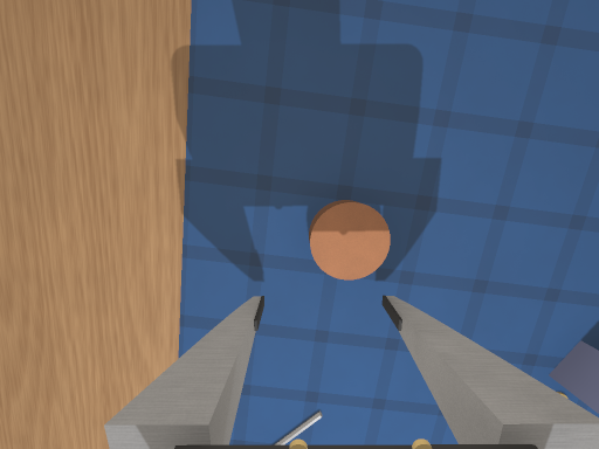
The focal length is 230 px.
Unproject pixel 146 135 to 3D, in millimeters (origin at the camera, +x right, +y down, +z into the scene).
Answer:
(-106, -62, 160)

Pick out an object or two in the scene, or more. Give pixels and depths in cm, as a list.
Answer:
- cylinder (349,240): 15.2 cm

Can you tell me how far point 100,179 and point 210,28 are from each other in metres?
0.128

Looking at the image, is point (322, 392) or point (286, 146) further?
point (322, 392)

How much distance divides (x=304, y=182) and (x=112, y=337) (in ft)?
0.652

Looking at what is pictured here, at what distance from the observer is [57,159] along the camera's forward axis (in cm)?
16.3

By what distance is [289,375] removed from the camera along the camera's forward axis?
19.4 cm

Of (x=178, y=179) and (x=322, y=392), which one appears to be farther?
(x=322, y=392)

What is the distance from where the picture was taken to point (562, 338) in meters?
0.188

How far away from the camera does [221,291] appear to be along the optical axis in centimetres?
18.1

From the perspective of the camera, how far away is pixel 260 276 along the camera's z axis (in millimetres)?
178

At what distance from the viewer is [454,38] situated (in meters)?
0.150

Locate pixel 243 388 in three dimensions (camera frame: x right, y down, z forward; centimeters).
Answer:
(-4.7, 14.0, 19.6)

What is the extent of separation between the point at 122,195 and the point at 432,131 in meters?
0.225

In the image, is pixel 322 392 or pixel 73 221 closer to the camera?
pixel 73 221

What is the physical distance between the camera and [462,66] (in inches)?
6.00

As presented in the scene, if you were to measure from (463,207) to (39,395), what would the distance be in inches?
14.93

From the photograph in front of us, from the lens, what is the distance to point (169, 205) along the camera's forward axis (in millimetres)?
169
